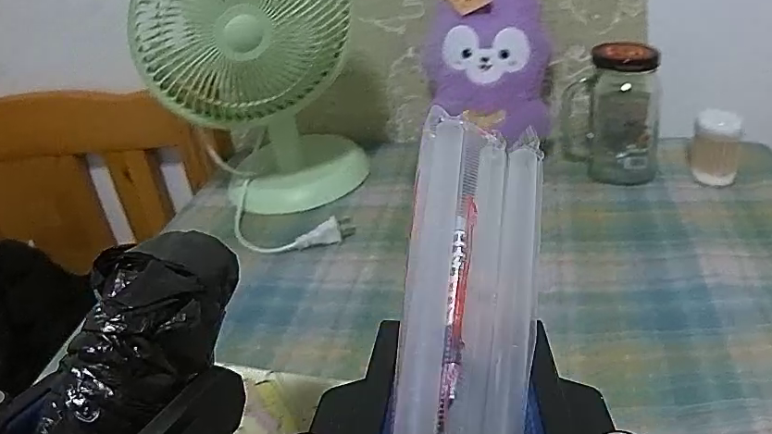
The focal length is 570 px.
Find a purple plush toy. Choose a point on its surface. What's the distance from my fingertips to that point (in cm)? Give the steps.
Where the fingertips would meet: pixel (463, 353), depth ≈ 12.9 cm
Purple plush toy: pixel (486, 61), depth ≈ 58.4 cm
Forward = object depth - fingertip depth = 58.4 - 12.9 = 45.5 cm
Right of the fingertips ≈ 2.8 cm
Down from the fingertips ≈ -17.7 cm
Distance = √(forward² + right² + down²) = √(45.5² + 2.8² + (-17.7)²) = 48.9 cm
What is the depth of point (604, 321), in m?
0.42
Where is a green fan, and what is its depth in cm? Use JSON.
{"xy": [239, 7], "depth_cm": 45.3}
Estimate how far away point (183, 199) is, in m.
0.81
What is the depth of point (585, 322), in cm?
41.8
